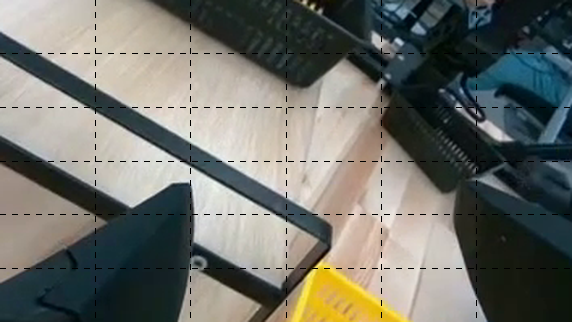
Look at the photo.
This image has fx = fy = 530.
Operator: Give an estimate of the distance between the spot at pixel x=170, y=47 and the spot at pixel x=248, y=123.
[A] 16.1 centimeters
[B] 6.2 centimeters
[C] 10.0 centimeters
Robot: [B] 6.2 centimeters
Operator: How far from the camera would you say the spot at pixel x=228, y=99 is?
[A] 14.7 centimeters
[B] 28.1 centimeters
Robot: [B] 28.1 centimeters
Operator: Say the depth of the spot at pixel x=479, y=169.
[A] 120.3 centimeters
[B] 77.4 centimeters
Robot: [B] 77.4 centimeters
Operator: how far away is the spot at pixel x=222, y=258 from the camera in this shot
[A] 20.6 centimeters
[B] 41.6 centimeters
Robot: [A] 20.6 centimeters
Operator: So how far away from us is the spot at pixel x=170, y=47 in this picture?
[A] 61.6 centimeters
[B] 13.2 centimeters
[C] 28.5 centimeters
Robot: [C] 28.5 centimeters
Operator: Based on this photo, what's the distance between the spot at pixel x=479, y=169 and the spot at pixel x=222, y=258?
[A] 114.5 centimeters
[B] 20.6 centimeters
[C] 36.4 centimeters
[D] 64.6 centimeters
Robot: [D] 64.6 centimeters
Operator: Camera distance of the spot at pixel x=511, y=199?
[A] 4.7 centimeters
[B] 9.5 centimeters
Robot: [B] 9.5 centimeters
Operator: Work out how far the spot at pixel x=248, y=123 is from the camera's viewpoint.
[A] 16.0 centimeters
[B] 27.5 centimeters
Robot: [B] 27.5 centimeters
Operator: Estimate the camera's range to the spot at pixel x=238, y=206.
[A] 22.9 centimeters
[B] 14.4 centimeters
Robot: [A] 22.9 centimeters
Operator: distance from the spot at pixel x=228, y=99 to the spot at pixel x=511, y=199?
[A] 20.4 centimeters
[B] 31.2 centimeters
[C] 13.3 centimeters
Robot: [A] 20.4 centimeters
